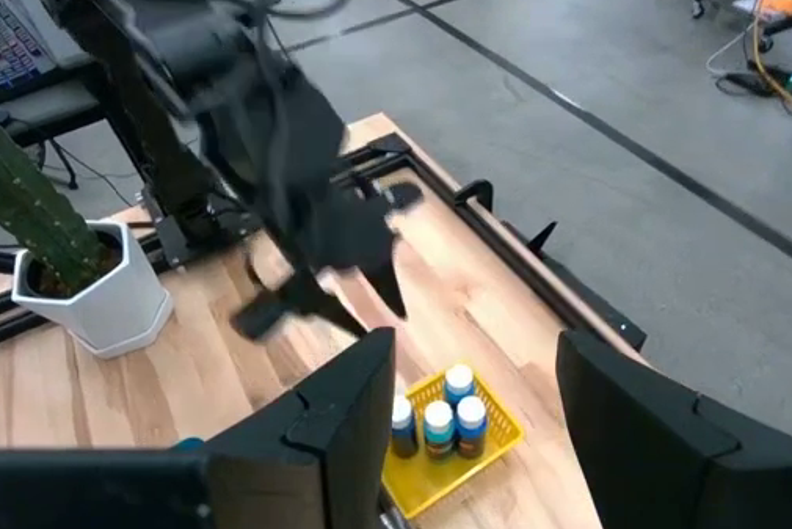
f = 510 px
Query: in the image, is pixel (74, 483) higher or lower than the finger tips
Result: lower
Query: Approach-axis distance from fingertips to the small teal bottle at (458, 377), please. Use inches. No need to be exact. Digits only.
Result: 14
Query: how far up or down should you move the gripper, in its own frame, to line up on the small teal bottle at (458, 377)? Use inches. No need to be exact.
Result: down: 10
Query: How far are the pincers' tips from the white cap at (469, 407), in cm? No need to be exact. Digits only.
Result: 42
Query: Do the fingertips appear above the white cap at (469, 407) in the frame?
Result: yes
